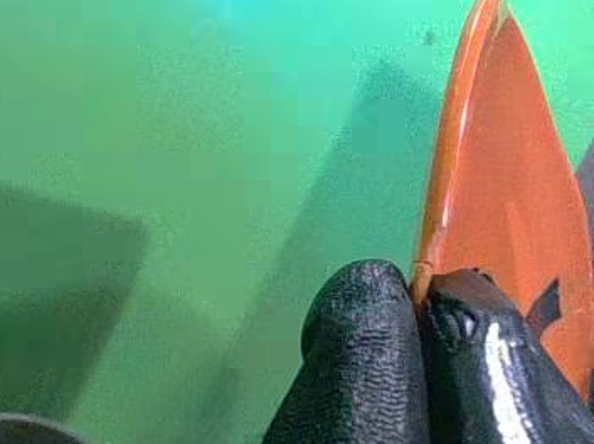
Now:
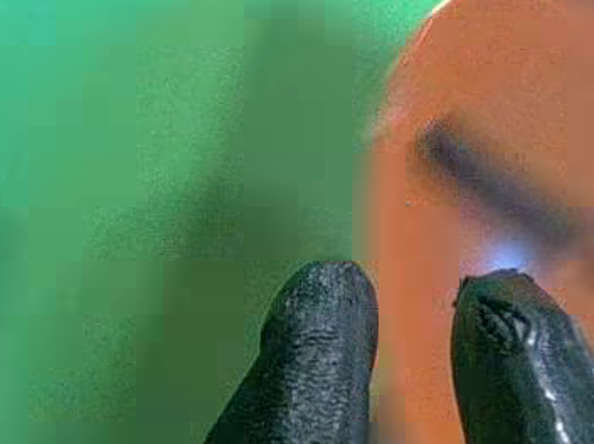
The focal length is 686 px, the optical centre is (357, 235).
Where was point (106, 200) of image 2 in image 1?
[226, 209]
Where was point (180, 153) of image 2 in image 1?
[289, 176]
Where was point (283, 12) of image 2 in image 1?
[386, 66]
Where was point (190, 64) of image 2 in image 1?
[309, 102]
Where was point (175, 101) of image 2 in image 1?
[292, 131]
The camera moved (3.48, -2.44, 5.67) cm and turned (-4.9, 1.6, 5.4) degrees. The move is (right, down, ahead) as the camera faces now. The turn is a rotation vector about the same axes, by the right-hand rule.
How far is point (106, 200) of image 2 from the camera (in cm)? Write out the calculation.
In image 1: (226, 209)
Lens distortion: small
Without the rotation = (226, 209) rotated by (4.9, -1.6, -5.4) degrees = (200, 163)
Shift in x = 200 − 106 = 94 px
Pixels from centre = 200 − 357 = -157 px
Depth = (focal length × move right − pixels from centre × move ahead) ÷ shift = (686 × 3.48 − (-157) × 5.67) ÷ 94 = (2387.28 − (-890.19)) ÷ 94 = 3277.47 ÷ 94 = 34.9 cm
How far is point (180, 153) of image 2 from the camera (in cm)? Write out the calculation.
In image 1: (289, 176)
Lens distortion: small
Without the rotation = (289, 176) rotated by (4.9, -1.6, -5.4) degrees = (261, 124)
Shift in x = 261 − 180 = 81 px
Pixels from centre = 261 − 357 = -96 px
Depth = (focal length × move right − pixels from centre × move ahead) ÷ shift = (686 × 3.48 − (-96) × 5.67) ÷ 81 = (2387.28 − (-544.32)) ÷ 81 = 2931.6 ÷ 81 = 36.2 cm
